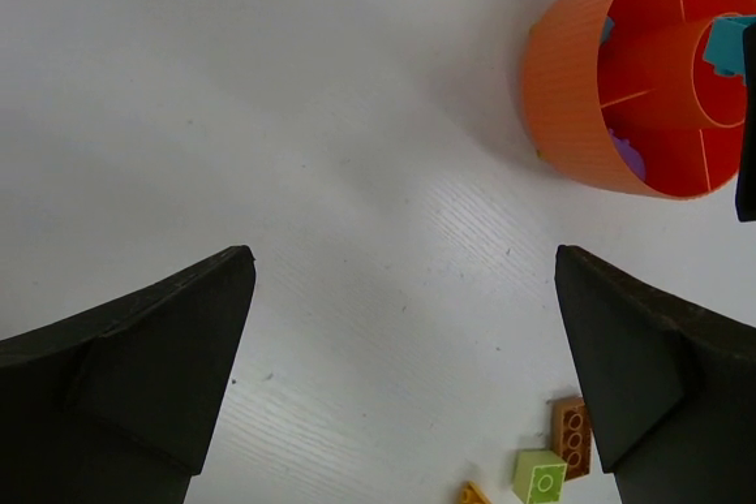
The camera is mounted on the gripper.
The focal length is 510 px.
Should the end effector go left or right so it's aligned with the orange brick at [571, 422]?
[A] right
[B] left
[A] right
How far does the arm still need to advance before the fingertips are even with the orange brick at [571, 422]?
[A] 3.5 cm
[B] 1.8 cm
[C] 0.9 cm
[A] 3.5 cm
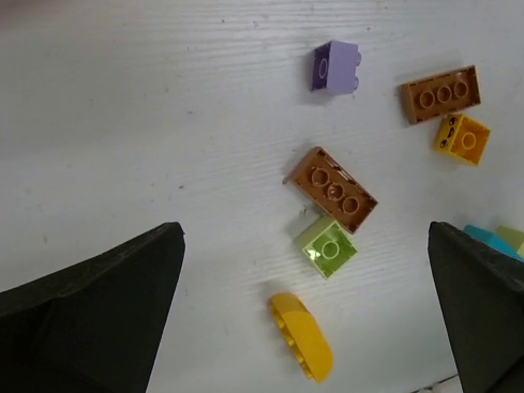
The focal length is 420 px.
Should the end effector go left or right so it's aligned with the purple brick at [335, 59]?
[A] left
[B] right
[B] right
How far does the arm still need to advance before the fingertips are even with the purple brick at [335, 59]?
[A] 15.1 cm
[B] 6.9 cm
[C] 33.2 cm
[A] 15.1 cm
